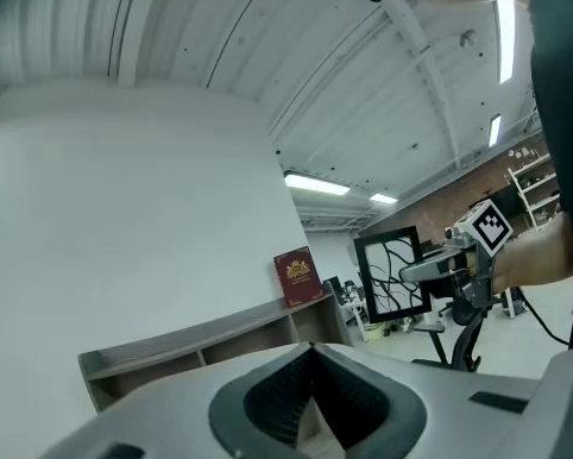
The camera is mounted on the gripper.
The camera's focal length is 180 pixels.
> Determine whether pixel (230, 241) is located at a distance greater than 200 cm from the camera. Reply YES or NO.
NO.
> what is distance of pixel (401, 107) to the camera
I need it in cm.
Roughly 188.5 cm from the viewpoint.
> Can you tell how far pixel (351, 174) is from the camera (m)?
Close to 3.105 m.
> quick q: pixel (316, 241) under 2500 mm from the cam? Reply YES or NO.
NO.
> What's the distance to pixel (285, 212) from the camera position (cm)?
102.0 cm, roughly.
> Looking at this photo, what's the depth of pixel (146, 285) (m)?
Its depth is about 0.510 m.
